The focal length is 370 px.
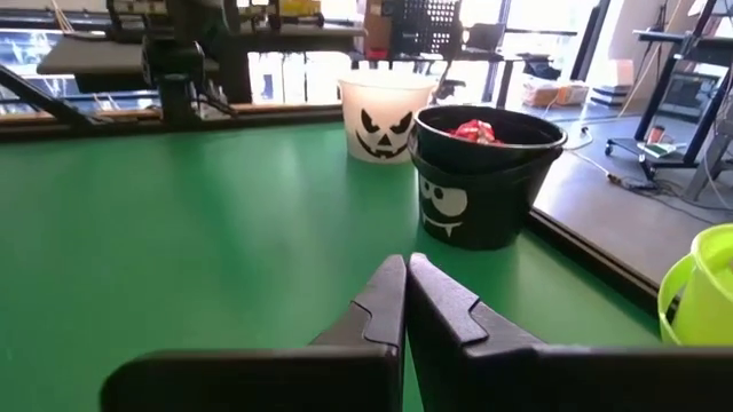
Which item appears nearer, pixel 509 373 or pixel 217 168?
pixel 509 373

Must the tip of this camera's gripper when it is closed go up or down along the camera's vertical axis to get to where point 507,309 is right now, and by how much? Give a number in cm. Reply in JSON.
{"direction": "down", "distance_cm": 6.6}

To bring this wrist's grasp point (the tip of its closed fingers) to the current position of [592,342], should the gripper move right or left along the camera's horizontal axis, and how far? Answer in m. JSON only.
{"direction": "right", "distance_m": 0.155}

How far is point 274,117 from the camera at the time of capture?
703 mm

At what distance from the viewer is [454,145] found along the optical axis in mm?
324

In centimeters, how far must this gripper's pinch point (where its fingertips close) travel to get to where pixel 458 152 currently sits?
23.4

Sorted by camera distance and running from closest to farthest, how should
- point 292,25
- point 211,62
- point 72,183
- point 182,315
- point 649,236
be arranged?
point 182,315 → point 72,183 → point 211,62 → point 292,25 → point 649,236

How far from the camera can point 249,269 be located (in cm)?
32.8

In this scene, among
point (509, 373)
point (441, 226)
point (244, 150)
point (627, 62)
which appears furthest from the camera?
point (627, 62)

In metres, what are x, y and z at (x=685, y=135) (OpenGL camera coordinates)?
(2.835, 0.649, -3.346)

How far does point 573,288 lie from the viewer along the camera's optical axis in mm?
332

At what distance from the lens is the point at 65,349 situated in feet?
0.80

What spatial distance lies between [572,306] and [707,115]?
11.020 feet

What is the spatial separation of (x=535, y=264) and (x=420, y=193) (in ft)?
0.44

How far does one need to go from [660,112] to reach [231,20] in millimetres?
4960

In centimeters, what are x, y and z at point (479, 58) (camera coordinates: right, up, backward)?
(77.4, 108.4, -271.3)

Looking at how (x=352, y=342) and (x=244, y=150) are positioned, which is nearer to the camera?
(x=352, y=342)

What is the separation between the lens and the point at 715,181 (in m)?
2.77

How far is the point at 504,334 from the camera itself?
6.2 cm

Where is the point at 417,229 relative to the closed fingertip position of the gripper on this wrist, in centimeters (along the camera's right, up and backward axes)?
(3.7, -0.6, -29.8)

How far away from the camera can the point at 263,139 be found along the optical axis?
635 mm

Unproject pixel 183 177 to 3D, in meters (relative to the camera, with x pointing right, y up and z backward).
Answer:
(-0.247, 0.038, -0.483)

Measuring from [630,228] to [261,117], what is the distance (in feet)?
7.60

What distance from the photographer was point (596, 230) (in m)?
2.16

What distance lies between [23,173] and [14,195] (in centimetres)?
6.7

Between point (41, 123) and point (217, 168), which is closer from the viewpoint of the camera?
point (217, 168)

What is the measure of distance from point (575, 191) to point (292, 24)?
2317mm
